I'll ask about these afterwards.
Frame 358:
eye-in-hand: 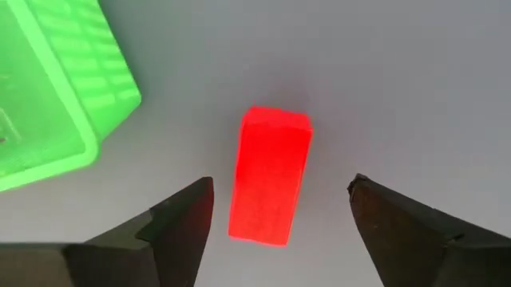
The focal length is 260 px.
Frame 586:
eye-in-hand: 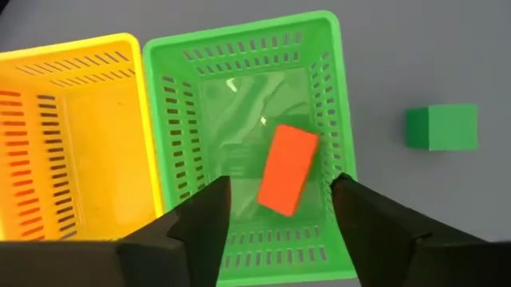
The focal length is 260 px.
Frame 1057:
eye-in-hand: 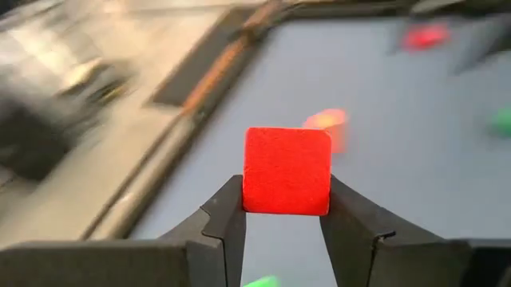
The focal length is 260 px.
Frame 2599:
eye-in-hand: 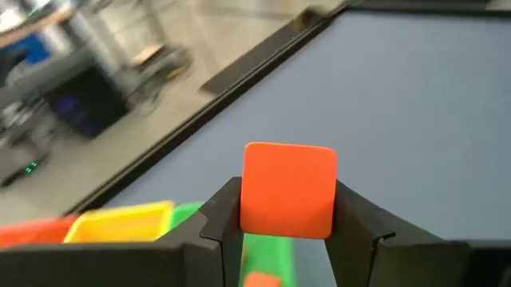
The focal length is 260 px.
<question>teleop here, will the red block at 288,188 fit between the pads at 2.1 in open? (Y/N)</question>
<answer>Y</answer>
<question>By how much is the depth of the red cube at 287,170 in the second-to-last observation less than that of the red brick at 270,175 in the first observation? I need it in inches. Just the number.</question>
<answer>1.3</answer>
